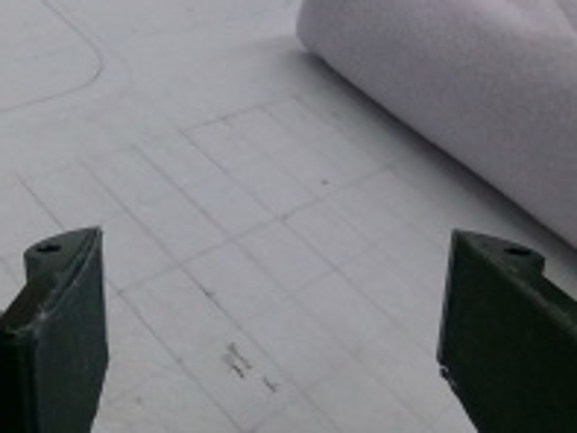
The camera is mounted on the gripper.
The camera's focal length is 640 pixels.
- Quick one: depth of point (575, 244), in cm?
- The camera is 22.6 cm from point (575, 244).
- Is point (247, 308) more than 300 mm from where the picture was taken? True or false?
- False
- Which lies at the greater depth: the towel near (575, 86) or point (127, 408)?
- My answer is the towel near (575, 86).
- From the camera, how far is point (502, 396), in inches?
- I'd say 3.5 in.
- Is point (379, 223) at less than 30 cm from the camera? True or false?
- True
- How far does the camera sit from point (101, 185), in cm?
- Point (101, 185) sits about 18.2 cm away.
